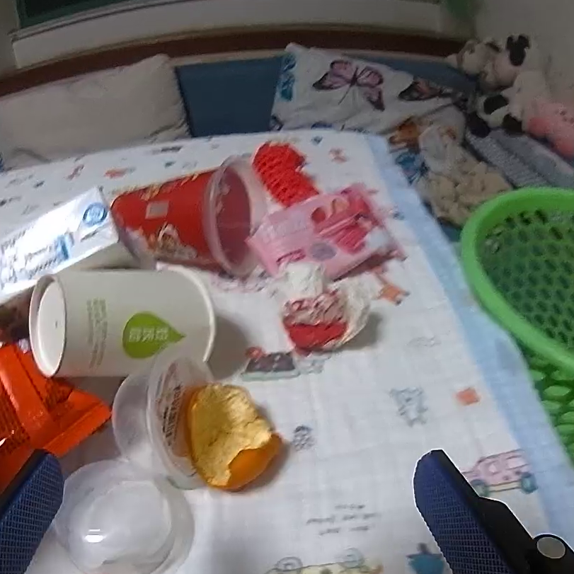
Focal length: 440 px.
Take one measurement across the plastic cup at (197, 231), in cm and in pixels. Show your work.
True span ~ 7.5 cm
Edges: (180, 177), (209, 269)
Span in the image = sqrt((209 - 180)**2 + (269 - 177)**2) = 96 px
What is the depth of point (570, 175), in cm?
77.3
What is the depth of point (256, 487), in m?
0.21
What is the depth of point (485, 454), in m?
0.20
